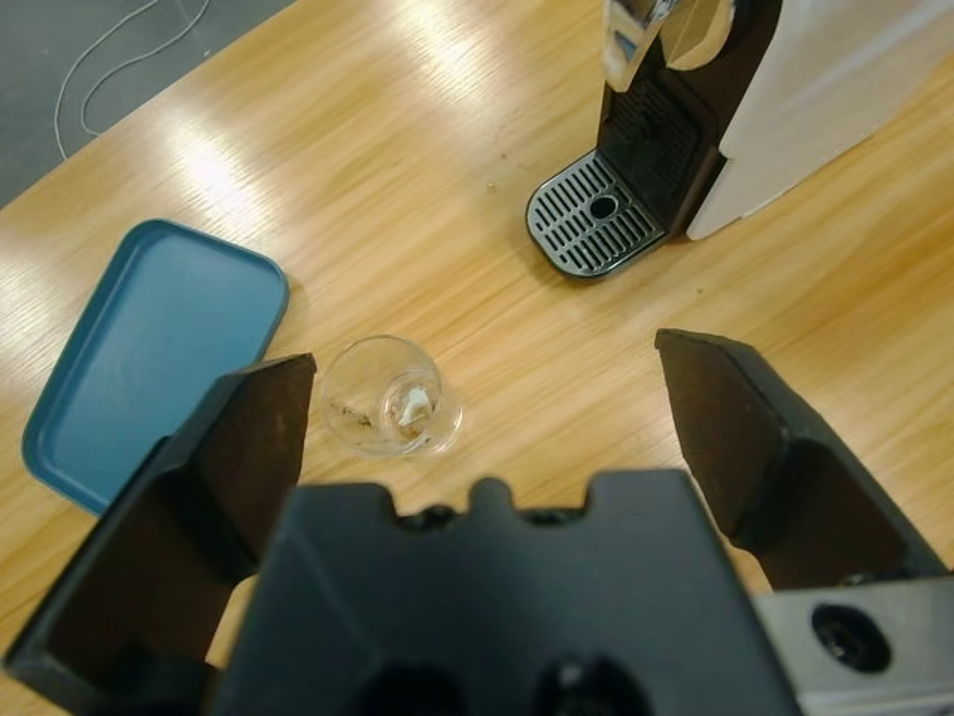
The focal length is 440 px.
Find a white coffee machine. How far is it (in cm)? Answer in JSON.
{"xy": [734, 96], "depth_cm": 19.1}
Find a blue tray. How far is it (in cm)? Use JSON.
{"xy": [187, 306], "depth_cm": 37.3}
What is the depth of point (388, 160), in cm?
37.4
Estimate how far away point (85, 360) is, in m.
0.375
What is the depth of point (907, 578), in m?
0.055
